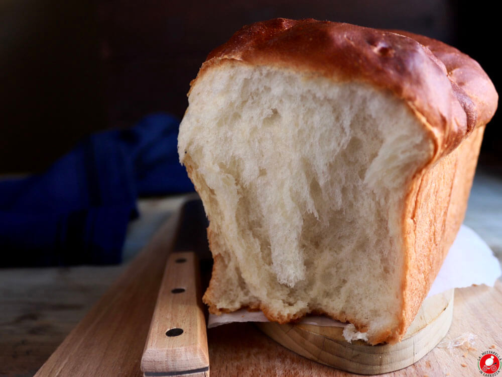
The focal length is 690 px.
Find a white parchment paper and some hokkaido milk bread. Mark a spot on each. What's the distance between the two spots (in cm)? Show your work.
White parchment paper: at (450, 275), depth ≈ 34.5 cm
Hokkaido milk bread: at (334, 169), depth ≈ 28.7 cm
Difference in the image plane ≈ 8.3 cm
Depth difference = 34.5 − 28.7 = 5.8 cm
Straight-line distance = √(difference in the image plane² + depth difference²) = √(8.3² + 5.8²) = 10.1 cm
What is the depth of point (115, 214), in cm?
48.3
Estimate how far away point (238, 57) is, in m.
0.280
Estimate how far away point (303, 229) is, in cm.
30.4
